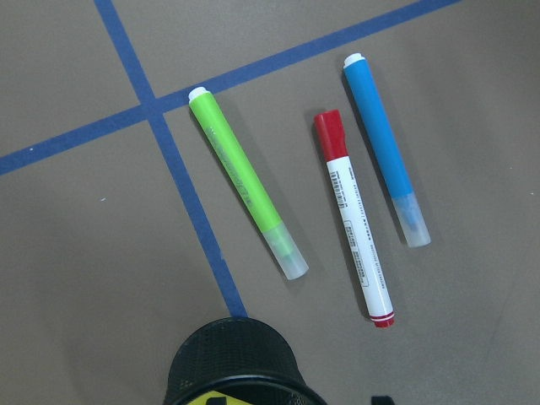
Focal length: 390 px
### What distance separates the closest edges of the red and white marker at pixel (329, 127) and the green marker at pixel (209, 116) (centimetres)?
Roughly 3.0 centimetres

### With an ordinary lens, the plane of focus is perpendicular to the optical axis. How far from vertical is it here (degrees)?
Roughly 82°

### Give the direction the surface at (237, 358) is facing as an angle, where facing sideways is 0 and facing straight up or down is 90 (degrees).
Roughly 2°

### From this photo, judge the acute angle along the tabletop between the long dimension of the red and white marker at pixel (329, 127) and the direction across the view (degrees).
Roughly 74°

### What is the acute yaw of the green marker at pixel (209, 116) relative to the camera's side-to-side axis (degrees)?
Roughly 60°

